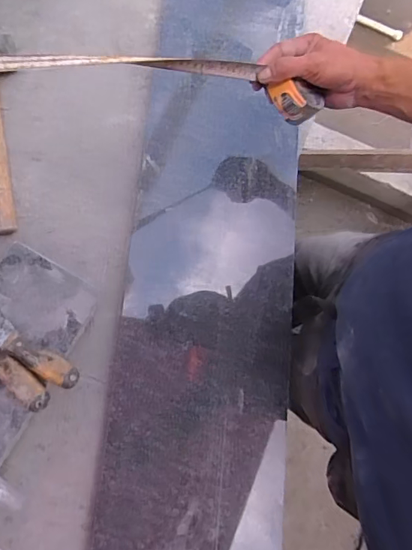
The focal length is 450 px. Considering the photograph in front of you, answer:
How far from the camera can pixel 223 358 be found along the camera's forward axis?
0.704 metres

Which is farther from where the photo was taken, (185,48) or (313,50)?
(185,48)

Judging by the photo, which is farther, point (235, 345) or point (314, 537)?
point (314, 537)

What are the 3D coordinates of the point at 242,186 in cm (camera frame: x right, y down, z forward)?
(6.1, -14.9, 74.1)

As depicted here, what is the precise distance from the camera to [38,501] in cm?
67.1

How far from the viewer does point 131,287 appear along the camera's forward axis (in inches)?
27.33

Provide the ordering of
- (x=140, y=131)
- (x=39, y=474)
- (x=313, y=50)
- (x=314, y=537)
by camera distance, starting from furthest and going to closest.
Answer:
(x=314, y=537)
(x=140, y=131)
(x=39, y=474)
(x=313, y=50)

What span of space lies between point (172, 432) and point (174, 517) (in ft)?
0.355

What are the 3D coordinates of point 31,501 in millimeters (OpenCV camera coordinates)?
(-245, 312, 669)

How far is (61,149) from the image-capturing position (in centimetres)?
74.1

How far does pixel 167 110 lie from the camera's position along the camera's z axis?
72.7 centimetres

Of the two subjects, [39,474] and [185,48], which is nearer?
[39,474]

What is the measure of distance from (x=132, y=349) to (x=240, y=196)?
0.976ft

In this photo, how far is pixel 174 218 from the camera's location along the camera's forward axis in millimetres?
723

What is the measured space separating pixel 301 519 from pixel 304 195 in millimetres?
1025

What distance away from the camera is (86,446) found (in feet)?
2.269

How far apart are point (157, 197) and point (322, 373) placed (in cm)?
35.9

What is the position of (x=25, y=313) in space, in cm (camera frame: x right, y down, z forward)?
(-24.8, 5.0, 62.3)

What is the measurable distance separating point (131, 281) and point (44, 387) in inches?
7.53

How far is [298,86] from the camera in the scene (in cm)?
53.4

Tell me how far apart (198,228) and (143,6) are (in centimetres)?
44.4

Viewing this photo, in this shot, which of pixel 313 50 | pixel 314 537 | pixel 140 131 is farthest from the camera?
pixel 314 537

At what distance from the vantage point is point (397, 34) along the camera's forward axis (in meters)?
1.766
